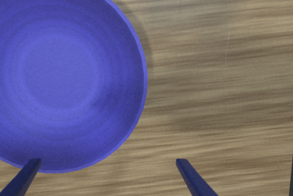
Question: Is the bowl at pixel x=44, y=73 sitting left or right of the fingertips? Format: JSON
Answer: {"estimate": "left"}

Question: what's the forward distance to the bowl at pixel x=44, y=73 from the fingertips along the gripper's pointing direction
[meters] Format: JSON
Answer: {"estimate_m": 0.098}

